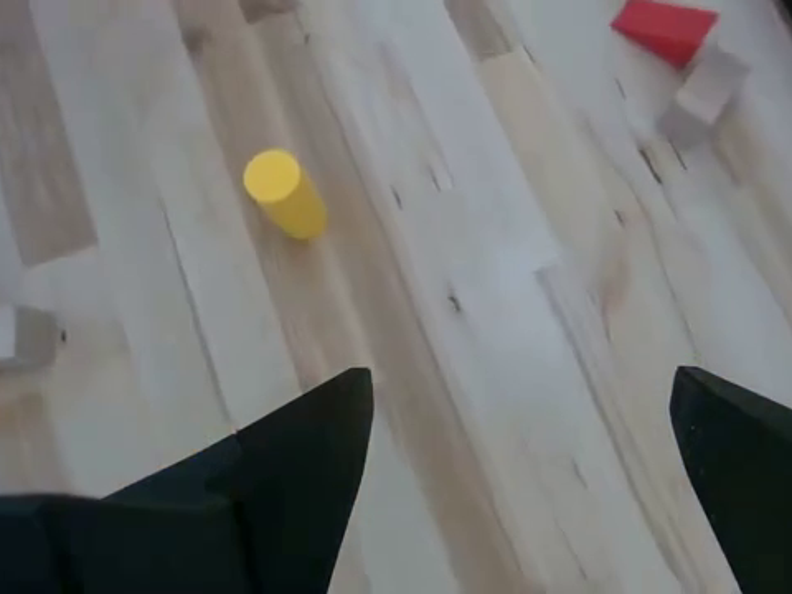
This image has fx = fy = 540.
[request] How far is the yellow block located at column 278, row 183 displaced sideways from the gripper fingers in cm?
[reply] Left by 11.1 cm
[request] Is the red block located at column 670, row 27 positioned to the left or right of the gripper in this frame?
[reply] Right
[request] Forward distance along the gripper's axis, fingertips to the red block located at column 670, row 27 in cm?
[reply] 29.9 cm
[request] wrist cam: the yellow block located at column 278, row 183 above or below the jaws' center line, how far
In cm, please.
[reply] Up by 1.7 cm
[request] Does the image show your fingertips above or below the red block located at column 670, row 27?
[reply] Below
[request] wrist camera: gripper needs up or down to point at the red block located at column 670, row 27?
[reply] Up
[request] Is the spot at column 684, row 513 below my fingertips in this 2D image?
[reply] Yes
